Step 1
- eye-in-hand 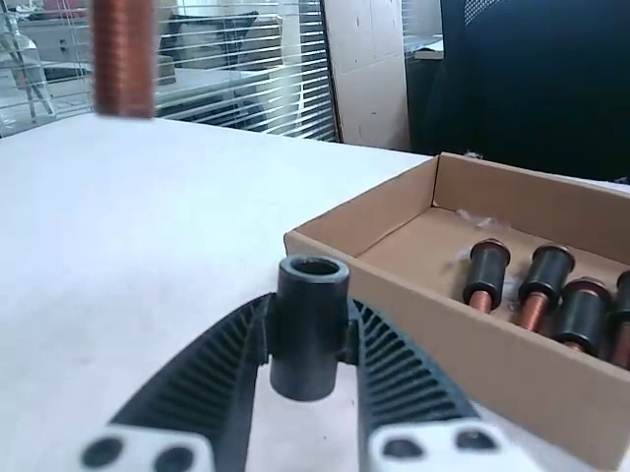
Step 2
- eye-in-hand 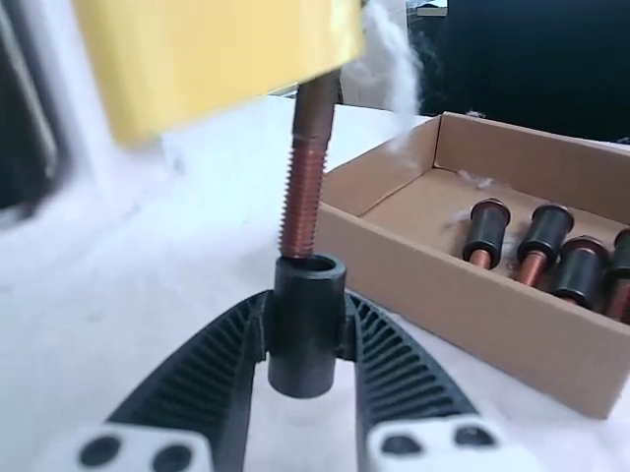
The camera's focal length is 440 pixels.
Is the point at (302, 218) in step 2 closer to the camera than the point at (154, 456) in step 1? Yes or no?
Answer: no
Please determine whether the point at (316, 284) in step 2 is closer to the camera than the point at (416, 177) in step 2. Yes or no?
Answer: yes
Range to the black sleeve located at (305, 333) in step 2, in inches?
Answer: roughly 4.7in
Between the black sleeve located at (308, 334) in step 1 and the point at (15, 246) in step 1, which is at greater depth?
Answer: the point at (15, 246) in step 1
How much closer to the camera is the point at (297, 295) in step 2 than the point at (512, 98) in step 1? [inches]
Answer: 17.8in
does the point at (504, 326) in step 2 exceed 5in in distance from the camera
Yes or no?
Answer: yes
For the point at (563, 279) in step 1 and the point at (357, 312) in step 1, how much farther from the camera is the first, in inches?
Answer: roughly 3.8in
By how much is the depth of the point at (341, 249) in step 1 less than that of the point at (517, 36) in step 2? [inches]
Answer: 10.5in
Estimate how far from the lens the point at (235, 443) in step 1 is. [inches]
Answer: roughly 3.6in
